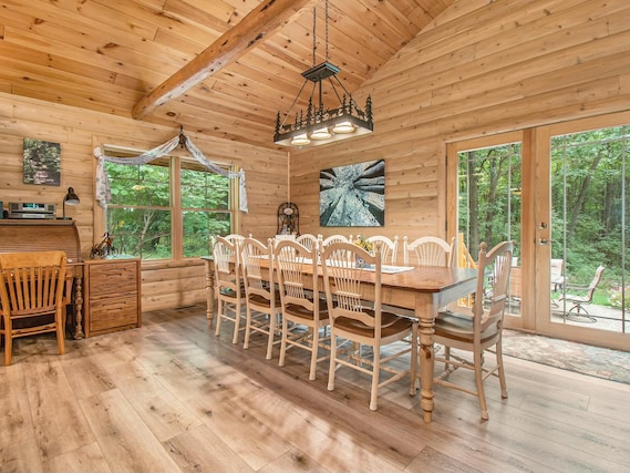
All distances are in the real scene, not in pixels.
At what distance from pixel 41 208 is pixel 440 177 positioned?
14.5 ft

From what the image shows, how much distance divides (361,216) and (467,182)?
1577mm

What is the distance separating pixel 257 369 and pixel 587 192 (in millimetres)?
3438

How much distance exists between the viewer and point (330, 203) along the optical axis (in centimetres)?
553

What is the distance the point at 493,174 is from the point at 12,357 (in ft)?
16.5

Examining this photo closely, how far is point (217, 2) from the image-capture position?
3.36 metres

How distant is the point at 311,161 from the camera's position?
5.89 meters

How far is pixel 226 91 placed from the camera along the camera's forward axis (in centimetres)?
460

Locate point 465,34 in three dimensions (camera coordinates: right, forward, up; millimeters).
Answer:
(1760, 3920, 2348)

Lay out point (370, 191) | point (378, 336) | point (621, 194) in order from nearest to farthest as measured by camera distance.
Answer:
1. point (378, 336)
2. point (621, 194)
3. point (370, 191)

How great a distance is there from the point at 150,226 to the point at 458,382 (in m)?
4.22

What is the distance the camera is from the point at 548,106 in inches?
131

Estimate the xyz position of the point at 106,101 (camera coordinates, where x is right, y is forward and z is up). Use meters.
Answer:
(-2.47, 4.20, 1.61)

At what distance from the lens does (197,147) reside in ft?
16.8

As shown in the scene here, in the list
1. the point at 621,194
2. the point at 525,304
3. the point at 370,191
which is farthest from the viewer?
the point at 370,191

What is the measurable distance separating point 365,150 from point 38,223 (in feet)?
13.1

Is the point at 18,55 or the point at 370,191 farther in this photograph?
the point at 370,191

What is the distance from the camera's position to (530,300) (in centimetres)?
352

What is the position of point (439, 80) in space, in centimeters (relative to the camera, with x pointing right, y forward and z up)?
(153, 416, 192)

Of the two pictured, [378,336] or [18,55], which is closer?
[378,336]

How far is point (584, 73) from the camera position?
3127mm

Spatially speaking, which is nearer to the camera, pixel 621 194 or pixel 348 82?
pixel 621 194

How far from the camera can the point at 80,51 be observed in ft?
11.6
